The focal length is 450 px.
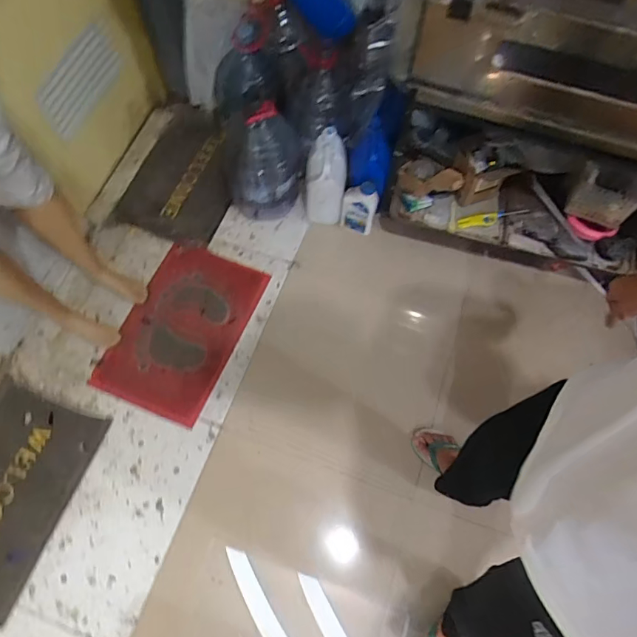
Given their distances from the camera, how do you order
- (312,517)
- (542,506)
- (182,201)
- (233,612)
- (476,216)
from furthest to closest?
(182,201), (476,216), (312,517), (233,612), (542,506)

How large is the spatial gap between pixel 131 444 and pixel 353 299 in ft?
2.849

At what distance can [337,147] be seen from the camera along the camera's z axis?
1491 mm

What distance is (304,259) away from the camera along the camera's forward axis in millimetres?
1589

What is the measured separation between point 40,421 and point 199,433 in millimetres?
512

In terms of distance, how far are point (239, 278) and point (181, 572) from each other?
0.897 metres

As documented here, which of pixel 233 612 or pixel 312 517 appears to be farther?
pixel 312 517

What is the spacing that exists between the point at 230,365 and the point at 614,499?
1190 mm

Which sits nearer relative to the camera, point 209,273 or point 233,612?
point 233,612

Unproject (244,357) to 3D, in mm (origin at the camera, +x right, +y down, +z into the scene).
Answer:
(-242, 126, 1476)

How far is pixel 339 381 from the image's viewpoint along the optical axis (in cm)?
159.9

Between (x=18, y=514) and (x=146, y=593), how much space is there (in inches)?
17.45

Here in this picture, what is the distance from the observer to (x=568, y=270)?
1606mm

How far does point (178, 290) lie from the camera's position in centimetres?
149.5

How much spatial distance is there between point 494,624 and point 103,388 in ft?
3.927

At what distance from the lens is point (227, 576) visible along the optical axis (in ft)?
4.103

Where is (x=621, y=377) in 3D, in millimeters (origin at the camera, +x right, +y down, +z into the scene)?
(296, 57, 442)

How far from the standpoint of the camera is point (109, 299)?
154.6 cm

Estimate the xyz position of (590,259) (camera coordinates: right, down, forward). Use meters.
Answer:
(0.890, -0.193, 1.486)

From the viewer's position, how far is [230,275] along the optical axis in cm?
156.5

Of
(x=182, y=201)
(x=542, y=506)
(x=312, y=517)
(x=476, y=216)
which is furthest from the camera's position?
(x=182, y=201)

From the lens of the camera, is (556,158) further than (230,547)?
Yes

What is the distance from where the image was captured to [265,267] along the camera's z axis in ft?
5.249
